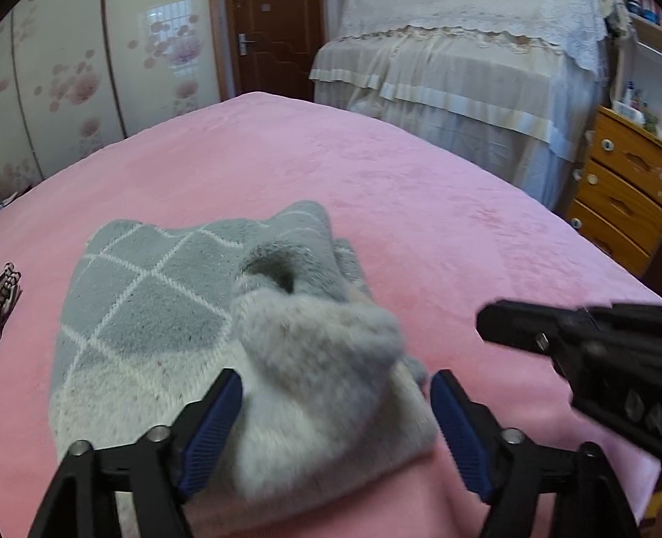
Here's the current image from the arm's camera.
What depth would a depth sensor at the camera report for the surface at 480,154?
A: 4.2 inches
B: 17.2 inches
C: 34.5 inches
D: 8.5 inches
C
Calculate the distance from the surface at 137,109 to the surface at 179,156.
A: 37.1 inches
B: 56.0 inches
B
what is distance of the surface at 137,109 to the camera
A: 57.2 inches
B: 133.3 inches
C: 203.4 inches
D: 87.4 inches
A
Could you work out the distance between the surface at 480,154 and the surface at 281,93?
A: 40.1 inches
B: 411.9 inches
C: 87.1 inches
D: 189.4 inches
C
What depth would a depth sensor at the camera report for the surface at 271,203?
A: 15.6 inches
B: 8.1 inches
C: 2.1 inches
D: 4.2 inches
A
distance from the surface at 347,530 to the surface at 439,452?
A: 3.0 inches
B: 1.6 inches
A
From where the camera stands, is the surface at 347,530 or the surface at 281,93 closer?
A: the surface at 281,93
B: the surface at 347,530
B
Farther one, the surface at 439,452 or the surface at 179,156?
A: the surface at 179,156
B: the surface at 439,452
A
